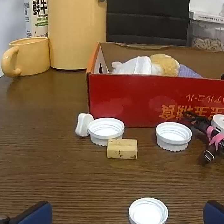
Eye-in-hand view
The yellow thermos jug seen at (76, 17) is how far from the camera? Use cm. Tell me briefly. Answer: Close to 44.8 centimetres.
What size is the yellowish block seen at (122, 149) along its longest edge? Use cm. Tell me briefly. Answer: Approximately 3.2 centimetres.
